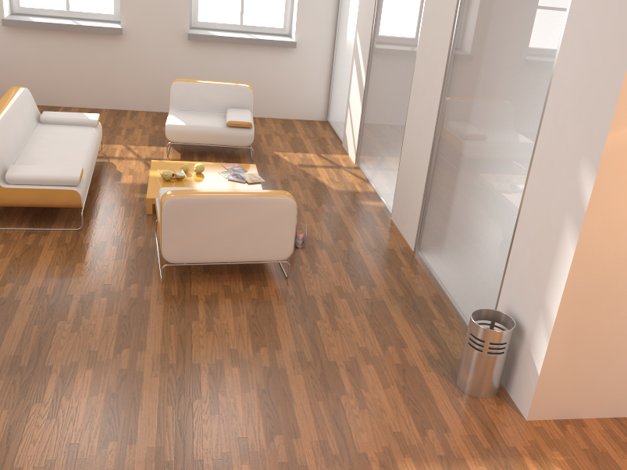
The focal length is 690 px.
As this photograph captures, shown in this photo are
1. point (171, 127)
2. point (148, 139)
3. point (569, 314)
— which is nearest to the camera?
point (569, 314)

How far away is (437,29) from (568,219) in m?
2.40

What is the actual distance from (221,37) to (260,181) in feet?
9.81

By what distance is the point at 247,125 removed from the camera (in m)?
7.26

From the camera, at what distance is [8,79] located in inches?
333

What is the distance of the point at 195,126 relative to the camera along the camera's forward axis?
23.7 ft

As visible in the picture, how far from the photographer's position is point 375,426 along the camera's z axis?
11.8ft

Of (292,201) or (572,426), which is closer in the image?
(572,426)

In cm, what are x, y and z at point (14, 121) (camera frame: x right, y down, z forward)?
(-257, -97, 601)

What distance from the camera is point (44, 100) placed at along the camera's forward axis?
8.63 metres

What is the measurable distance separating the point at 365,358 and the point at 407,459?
878 mm

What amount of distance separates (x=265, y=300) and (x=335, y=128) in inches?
179

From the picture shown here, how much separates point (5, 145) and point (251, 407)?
10.8 feet

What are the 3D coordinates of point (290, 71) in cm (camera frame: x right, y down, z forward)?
(-30, -210, 897)

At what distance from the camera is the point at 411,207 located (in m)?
5.75

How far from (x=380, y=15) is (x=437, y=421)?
4.51 m

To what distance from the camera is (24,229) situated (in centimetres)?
536

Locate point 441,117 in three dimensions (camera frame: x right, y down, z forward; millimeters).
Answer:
(956, -876, 5193)

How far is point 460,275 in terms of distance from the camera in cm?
476

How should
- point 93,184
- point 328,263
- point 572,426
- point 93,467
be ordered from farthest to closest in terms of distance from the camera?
point 93,184
point 328,263
point 572,426
point 93,467

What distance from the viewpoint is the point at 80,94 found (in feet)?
28.5

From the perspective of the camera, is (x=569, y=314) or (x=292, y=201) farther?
(x=292, y=201)

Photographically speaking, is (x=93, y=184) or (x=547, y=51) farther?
(x=93, y=184)
